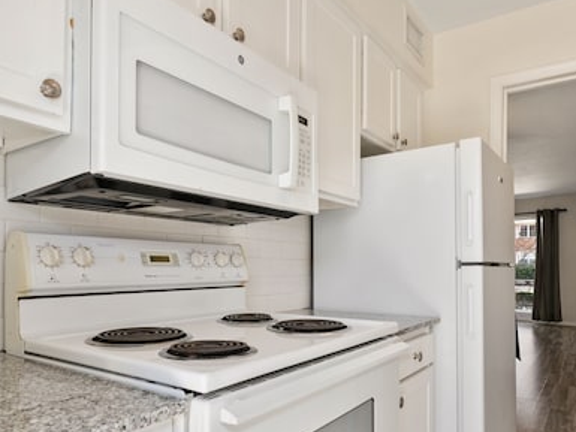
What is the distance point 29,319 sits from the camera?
1074 mm

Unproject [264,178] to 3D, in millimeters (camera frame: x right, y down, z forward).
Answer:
(-67, -102, 1297)

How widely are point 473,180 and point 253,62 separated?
1.00 meters

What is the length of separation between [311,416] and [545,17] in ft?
8.49

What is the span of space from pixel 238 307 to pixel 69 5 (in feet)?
3.45

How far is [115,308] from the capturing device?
1.26m

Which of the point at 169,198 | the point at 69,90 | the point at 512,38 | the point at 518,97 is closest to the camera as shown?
the point at 69,90

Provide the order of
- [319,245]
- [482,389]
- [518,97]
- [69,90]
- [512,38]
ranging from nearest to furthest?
1. [69,90]
2. [482,389]
3. [319,245]
4. [512,38]
5. [518,97]

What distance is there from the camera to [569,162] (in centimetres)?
575

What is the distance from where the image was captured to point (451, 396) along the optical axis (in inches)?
68.5

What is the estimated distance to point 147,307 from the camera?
1.35 m

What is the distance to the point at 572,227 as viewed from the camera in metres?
8.00

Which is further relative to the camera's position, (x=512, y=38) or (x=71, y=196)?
(x=512, y=38)

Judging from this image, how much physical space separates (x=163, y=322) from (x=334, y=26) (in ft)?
4.29

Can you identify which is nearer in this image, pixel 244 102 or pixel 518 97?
pixel 244 102

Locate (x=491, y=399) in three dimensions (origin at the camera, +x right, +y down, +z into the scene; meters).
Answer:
(0.84, 0.76, 1.78)

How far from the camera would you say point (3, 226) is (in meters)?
1.15

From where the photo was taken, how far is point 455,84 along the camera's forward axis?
2.78m

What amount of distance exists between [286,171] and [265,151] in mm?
88

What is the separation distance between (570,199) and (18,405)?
30.4 feet

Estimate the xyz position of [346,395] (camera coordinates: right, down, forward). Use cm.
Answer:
(14, 44, 106)

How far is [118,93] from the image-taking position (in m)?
0.94

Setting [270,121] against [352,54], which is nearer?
[270,121]
